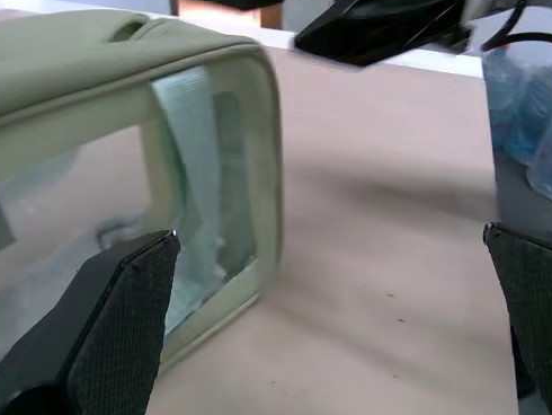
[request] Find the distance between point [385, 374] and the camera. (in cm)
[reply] 23.3 cm
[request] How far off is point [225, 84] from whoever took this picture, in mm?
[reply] 194 mm
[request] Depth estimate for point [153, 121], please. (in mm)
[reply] 177 mm
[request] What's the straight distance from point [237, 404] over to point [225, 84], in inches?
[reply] 6.1 in
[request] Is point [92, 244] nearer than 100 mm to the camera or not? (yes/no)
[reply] no
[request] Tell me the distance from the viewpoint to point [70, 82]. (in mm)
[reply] 146 mm
